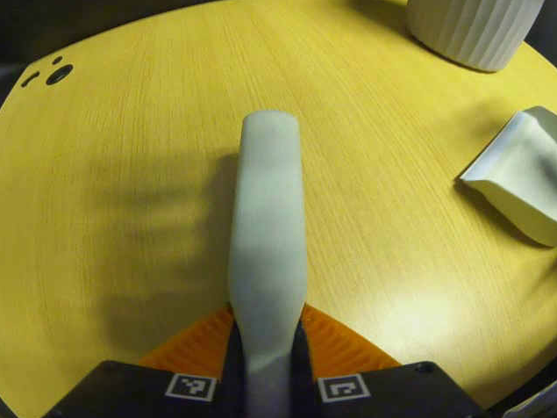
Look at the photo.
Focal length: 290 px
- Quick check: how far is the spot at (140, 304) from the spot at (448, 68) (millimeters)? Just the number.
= 396
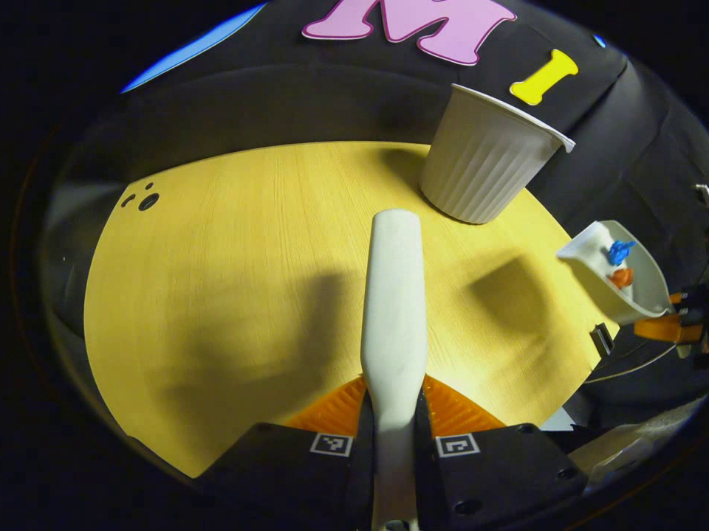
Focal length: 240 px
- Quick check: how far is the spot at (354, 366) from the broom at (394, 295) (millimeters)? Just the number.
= 135
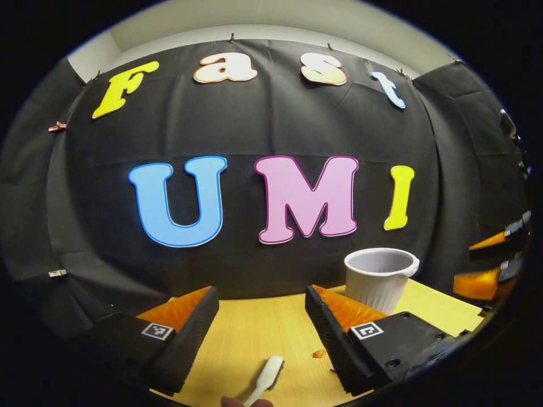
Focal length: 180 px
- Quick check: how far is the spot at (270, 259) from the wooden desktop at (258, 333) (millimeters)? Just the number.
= 314
